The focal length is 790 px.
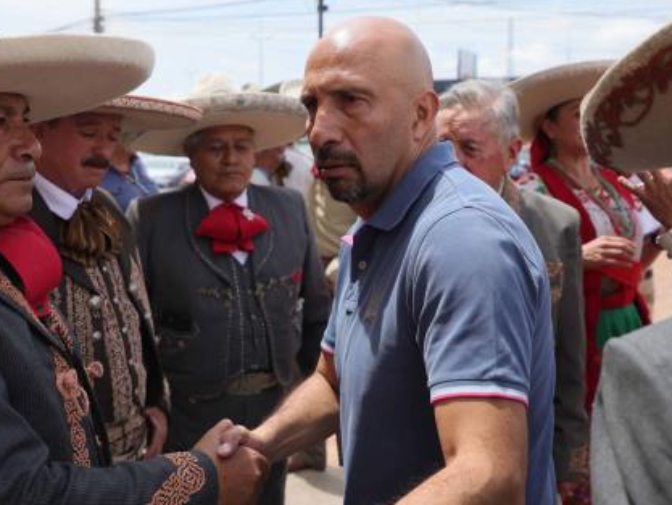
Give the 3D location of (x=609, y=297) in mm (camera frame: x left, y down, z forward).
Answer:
(-1257, 207, 3679)

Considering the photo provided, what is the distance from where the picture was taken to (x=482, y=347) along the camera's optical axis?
1.53 meters

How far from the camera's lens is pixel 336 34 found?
2.06m

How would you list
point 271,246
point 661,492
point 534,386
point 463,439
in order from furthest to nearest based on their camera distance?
1. point 271,246
2. point 534,386
3. point 463,439
4. point 661,492

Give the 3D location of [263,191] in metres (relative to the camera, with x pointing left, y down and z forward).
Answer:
(0.36, -0.31, 3.93)

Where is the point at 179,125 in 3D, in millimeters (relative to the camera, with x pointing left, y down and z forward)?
(702, -571, 3507)

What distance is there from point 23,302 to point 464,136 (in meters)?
2.05

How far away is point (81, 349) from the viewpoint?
275 cm

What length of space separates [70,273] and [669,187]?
2.20 meters

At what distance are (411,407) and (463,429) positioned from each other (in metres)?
0.26

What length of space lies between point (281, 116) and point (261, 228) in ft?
2.01

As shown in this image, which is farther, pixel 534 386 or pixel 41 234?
pixel 41 234

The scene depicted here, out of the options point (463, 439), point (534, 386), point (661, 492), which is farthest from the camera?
point (534, 386)

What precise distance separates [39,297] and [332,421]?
898 mm

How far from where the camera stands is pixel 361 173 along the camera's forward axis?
6.59ft

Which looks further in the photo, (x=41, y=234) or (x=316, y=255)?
(x=316, y=255)

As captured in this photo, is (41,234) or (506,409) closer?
(506,409)

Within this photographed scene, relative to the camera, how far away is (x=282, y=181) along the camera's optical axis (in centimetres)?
671

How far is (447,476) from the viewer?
1445 millimetres

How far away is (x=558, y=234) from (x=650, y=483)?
2.51 m

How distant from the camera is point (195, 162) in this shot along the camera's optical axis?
3.83 metres

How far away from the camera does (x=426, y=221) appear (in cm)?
176

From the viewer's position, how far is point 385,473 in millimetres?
1800
